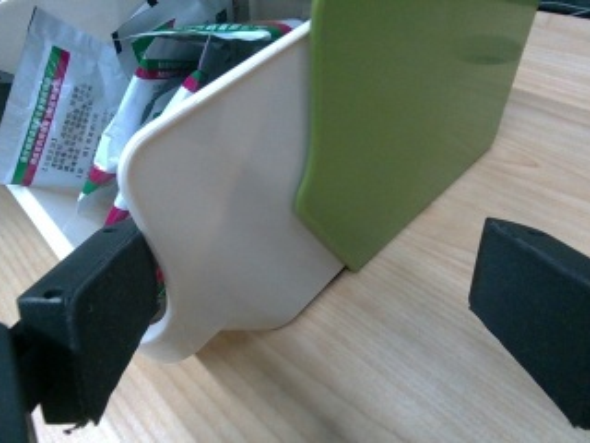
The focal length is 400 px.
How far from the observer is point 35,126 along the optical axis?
6.32 inches

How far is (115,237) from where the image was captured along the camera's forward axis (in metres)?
0.08

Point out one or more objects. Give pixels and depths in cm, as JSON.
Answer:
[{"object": "green sleeve", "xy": [399, 111], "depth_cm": 13.9}, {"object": "white box", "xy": [225, 213], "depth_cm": 9.4}]

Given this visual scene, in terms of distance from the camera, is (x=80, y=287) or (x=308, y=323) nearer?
(x=80, y=287)

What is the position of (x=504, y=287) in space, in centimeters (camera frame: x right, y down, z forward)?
(4.4, 1.4, 8.6)

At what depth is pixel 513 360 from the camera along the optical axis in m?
0.15

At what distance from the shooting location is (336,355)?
15.9 centimetres

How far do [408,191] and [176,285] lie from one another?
11.7 cm

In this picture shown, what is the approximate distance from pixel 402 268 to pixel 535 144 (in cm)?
11.6

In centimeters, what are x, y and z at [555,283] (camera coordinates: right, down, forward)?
(4.6, 1.1, 7.3)

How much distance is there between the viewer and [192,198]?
3.36 inches

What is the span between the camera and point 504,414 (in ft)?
0.46

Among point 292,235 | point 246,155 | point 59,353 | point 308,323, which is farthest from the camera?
point 308,323

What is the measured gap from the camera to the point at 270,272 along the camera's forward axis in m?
0.14

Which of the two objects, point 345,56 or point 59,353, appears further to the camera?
point 345,56

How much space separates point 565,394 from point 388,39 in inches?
3.73

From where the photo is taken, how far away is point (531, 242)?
8.0 cm

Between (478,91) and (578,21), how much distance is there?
8.57 inches
